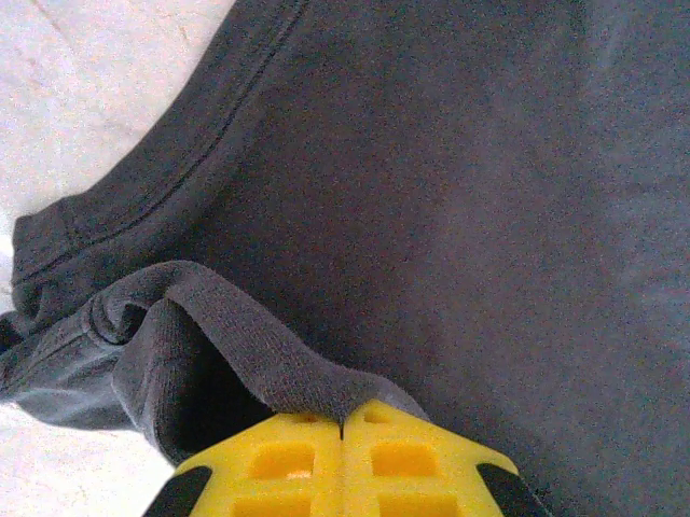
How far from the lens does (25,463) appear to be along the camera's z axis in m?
0.20

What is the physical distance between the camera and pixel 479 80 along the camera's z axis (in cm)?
17.3

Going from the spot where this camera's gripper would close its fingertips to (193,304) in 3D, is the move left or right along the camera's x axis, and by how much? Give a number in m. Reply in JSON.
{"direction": "left", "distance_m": 0.037}

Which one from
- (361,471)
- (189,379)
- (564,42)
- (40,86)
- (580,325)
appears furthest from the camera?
(580,325)

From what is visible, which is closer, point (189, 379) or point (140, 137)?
point (189, 379)

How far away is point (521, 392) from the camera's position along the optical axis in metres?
0.24

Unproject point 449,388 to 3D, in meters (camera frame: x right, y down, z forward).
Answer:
(0.059, 0.068, 0.225)

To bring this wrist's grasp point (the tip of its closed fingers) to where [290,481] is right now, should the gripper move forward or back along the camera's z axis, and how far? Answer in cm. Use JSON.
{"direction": "back", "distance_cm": 3.4}

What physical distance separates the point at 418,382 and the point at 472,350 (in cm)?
3.3

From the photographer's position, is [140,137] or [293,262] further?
[293,262]

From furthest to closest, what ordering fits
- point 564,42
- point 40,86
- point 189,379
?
1. point 564,42
2. point 40,86
3. point 189,379

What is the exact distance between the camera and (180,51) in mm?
152

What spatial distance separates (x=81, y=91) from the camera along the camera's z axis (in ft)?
0.49

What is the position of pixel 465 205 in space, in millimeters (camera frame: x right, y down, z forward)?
(56, -24, 189)

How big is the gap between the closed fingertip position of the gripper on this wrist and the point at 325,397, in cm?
1.3

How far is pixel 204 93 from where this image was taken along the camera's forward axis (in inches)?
6.23

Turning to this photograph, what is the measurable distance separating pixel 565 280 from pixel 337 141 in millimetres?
134

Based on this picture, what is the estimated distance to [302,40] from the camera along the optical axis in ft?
0.52

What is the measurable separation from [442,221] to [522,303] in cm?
6.4

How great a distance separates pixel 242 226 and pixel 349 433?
0.12 metres

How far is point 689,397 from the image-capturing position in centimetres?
24.6

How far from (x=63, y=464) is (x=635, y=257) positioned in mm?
299

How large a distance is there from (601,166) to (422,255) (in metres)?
0.09

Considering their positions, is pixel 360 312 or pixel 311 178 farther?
pixel 360 312

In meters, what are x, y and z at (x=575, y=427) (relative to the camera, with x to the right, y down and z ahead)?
(0.142, 0.101, 0.252)

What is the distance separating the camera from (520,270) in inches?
8.04

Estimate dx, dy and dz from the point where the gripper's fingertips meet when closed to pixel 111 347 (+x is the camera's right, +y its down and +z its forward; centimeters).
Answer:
(-7.5, -0.7, 4.4)
